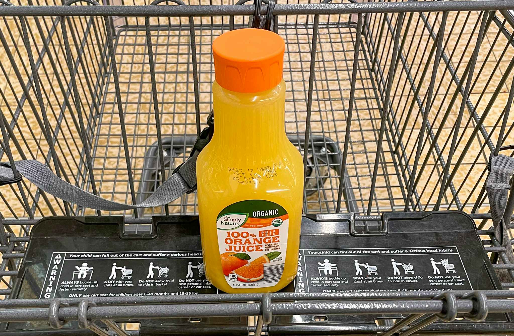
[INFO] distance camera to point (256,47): 23.9 inches.
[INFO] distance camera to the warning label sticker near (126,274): 29.9 inches.
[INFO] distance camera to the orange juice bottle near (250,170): 26.1 inches.
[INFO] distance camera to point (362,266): 30.3 inches.
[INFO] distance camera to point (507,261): 31.0 inches.
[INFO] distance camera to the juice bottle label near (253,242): 27.2 inches.
